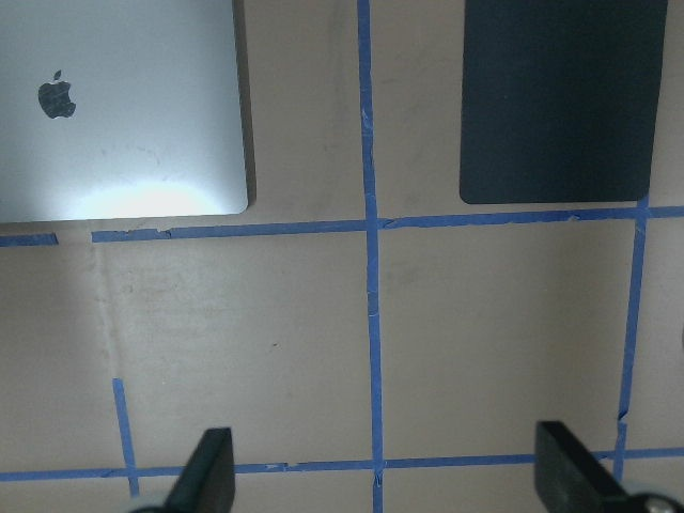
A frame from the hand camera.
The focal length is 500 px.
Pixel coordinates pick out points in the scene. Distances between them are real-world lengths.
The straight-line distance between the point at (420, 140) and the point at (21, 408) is 0.46 meters.
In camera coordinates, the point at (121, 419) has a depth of 0.48 meters.
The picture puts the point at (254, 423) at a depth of 0.48 meters.
